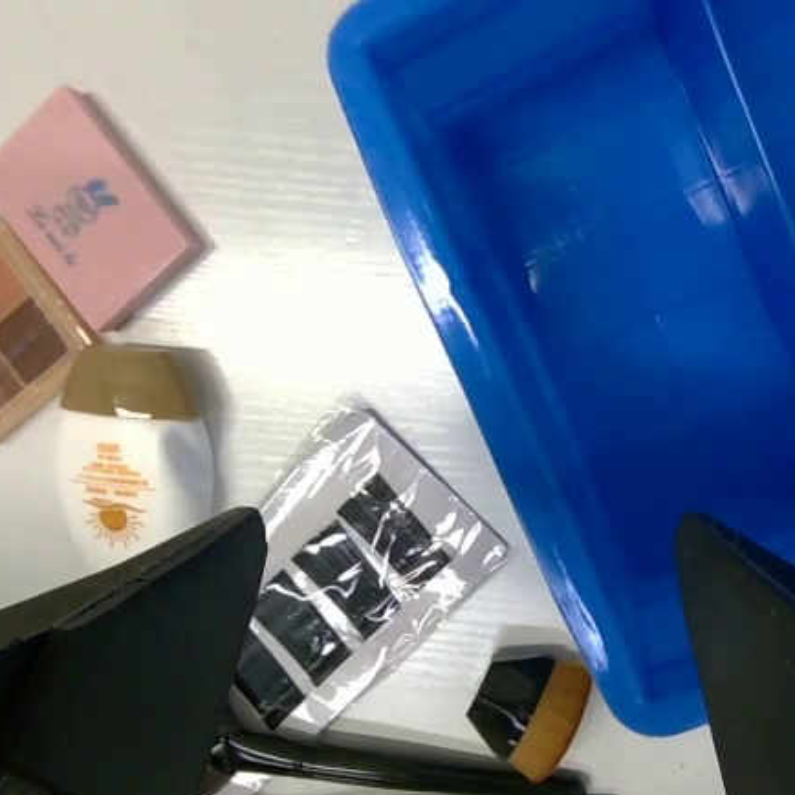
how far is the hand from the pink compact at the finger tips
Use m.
0.210
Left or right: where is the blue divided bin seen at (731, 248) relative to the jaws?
right
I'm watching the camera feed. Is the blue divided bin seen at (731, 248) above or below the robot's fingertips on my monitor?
above
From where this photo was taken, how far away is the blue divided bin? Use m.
0.242
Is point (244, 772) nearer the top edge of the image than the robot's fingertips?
no
